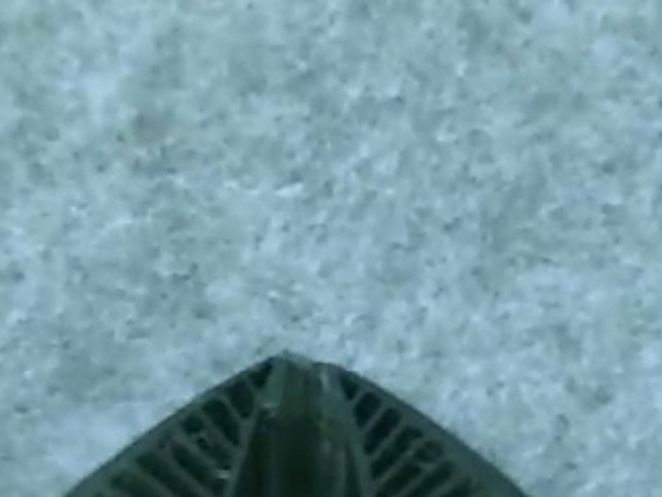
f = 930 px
How distant is the spot at 361,170 from the spot at 34,347? Report lengths in m. Just the number.
0.048
Length of the straight line joining the spot at 634,481 and the spot at 429,444? Report lengths in m. Just the number.
0.034
how far is it the spot at 199,23 to the spot at 326,351
Report lengths in m. Just the number.
0.045
I want to know how far the spot at 34,347 is from the camera. Report lengths in m. Just the number.
0.124
Please report the distance between the lens and the spot at 326,351. Report lengths in m. Just the number.
0.122
what depth is the spot at 361,170 at
Report lengths in m. Just the number.
0.119
I need to know: is the spot at 429,444 over 0.3 meters from the camera? Answer yes or no.
no
Does the spot at 199,23 fall at a range of less than 0.3 meters from the camera? Answer yes or no.
yes
